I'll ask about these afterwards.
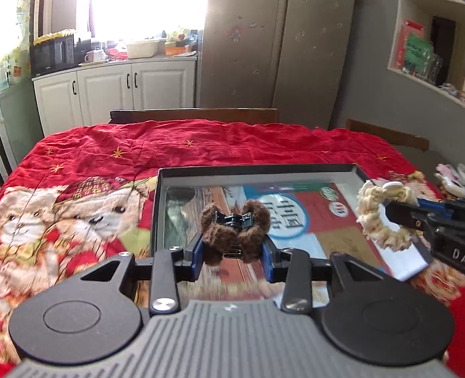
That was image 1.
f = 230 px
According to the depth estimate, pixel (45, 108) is 130 centimetres from the camera.
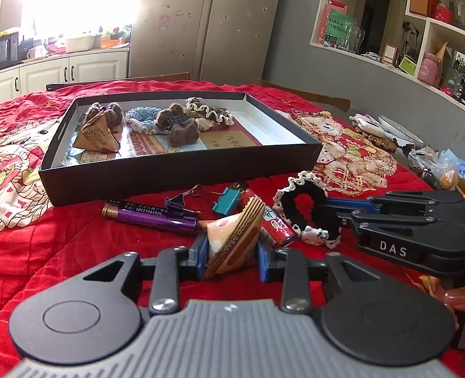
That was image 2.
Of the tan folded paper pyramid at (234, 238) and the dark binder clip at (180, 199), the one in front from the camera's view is the tan folded paper pyramid.
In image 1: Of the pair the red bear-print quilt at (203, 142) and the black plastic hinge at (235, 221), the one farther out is the red bear-print quilt.
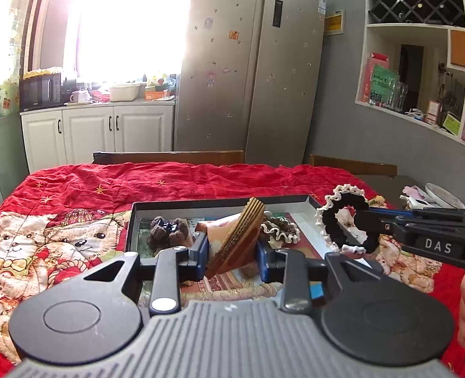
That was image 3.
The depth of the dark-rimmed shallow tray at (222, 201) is 38 centimetres.
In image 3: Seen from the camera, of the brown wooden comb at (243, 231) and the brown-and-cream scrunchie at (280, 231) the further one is the brown-and-cream scrunchie.
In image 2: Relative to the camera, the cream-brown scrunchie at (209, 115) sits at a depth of 32 centimetres.
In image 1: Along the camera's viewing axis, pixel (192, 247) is 12 centimetres out.
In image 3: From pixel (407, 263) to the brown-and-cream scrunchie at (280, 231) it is 26 centimetres.
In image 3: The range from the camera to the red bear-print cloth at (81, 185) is 41 centimetres.
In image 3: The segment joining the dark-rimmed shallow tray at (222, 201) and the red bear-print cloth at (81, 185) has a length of 31 centimetres.
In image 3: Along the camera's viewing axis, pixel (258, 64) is 124 centimetres out.
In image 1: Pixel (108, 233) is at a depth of 24 centimetres.
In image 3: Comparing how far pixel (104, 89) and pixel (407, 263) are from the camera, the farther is pixel (104, 89).
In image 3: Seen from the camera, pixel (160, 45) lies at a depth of 166 centimetres.
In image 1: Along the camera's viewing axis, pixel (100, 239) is 23 centimetres out.
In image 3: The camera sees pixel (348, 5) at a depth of 101 centimetres.
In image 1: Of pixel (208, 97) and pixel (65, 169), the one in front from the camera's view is pixel (65, 169).
